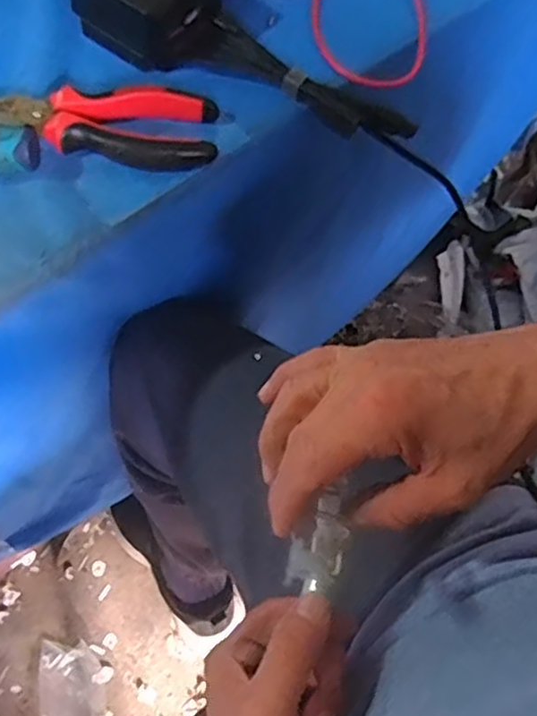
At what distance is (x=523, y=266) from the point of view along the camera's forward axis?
102.1 cm

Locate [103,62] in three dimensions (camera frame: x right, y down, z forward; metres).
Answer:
(-0.116, -0.207, 0.492)

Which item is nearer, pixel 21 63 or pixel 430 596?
pixel 430 596

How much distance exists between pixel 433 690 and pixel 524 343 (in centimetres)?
15.8

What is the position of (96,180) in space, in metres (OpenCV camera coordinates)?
(-0.108, -0.111, 0.438)

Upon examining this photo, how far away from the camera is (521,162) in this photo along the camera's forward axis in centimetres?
95.3

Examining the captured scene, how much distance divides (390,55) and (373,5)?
1.85 inches

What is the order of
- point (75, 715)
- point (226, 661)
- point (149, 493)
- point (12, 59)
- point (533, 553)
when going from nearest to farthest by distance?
point (226, 661), point (533, 553), point (12, 59), point (149, 493), point (75, 715)

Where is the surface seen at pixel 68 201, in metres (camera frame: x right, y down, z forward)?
(-0.123, -0.095, 0.426)

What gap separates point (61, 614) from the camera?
2.987 feet

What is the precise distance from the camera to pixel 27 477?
66.4 cm

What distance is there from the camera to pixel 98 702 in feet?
2.805

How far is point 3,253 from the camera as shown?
404 millimetres

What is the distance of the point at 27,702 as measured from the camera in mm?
858

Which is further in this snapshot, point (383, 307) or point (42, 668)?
point (383, 307)

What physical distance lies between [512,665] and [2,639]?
783 mm

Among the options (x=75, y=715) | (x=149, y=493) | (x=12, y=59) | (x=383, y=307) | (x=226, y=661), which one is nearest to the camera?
(x=226, y=661)

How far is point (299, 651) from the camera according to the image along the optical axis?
1.027 feet

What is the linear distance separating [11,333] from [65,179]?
102 millimetres

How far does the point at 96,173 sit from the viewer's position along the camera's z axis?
1.444 ft

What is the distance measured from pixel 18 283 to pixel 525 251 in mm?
808

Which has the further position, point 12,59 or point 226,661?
point 12,59

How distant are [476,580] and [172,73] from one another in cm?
38.0
